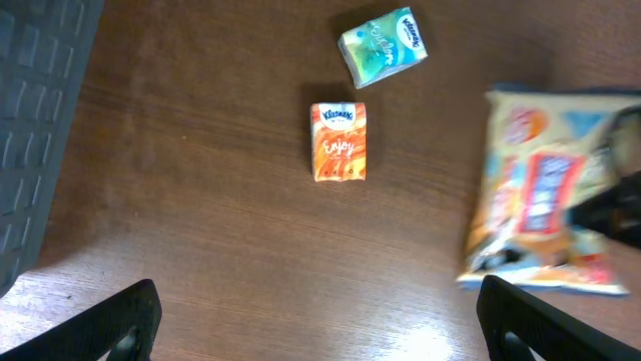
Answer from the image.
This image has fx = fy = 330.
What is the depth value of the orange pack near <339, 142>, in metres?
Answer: It's roughly 0.310m from the lens.
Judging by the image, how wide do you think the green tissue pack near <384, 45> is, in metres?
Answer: 0.074m or so.
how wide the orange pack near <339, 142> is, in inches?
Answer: 2.0in, roughly.
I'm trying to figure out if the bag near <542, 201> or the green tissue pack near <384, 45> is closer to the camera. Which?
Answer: The green tissue pack, I think.
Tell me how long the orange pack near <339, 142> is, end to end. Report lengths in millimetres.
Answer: It measures roughly 73mm.
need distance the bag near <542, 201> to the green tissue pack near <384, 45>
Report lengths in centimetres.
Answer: Best guess: 25.1cm.
